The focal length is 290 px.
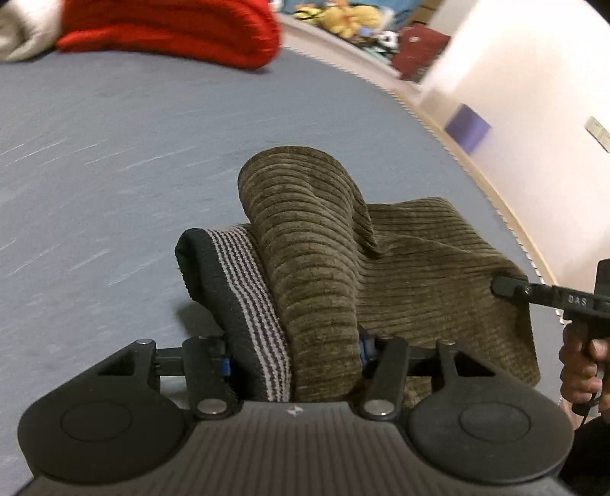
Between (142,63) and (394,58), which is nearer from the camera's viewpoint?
(142,63)

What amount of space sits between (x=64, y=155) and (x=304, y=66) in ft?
2.983

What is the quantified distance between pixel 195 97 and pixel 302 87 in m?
0.370

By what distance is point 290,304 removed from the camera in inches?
4.41

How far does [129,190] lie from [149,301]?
0.436 feet

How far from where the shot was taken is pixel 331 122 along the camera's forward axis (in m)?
0.598

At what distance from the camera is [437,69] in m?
1.166

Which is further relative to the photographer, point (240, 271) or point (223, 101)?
point (223, 101)

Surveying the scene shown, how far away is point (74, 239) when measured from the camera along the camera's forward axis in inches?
7.79

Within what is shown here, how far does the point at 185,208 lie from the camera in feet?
0.914

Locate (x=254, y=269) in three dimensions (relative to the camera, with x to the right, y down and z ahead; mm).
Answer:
(-19, 6, 124)

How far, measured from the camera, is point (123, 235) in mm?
226

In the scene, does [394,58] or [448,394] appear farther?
[394,58]

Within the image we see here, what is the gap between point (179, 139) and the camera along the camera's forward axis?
0.341 metres

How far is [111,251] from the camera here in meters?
0.212

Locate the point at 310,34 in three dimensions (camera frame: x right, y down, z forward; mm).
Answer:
(57, -947, 934)

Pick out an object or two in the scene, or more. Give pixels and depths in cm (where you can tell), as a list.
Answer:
- folded pants (316, 267)
- white wall (534, 76)
- red puffy folded quilt (171, 30): 42.7 cm
- grey-blue quilted bed cover (114, 160): 27.0 cm
- pale cream folded blanket (19, 34)
- grey-and-dark striped knitted waistband (244, 305): 11.1 cm

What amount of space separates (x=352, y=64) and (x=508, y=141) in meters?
0.880
